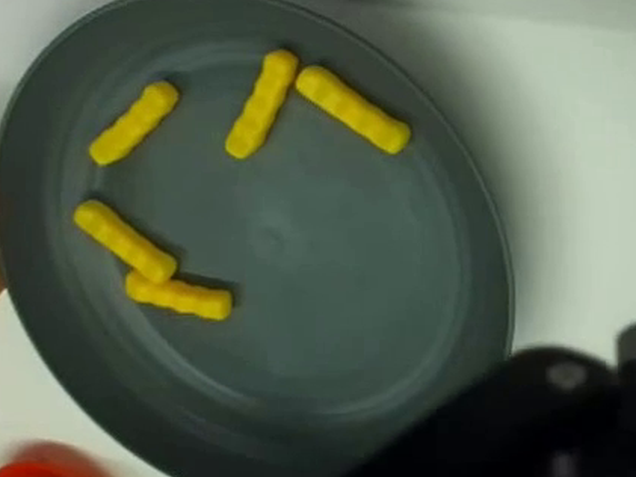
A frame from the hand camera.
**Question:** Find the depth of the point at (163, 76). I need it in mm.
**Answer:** About 525 mm.

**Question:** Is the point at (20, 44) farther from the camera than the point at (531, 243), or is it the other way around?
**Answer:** The point at (20, 44).

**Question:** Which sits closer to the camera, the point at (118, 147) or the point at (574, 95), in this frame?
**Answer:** The point at (574, 95).

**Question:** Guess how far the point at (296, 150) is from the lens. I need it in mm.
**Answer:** About 512 mm.

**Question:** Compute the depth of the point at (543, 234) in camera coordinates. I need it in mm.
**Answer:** About 479 mm.

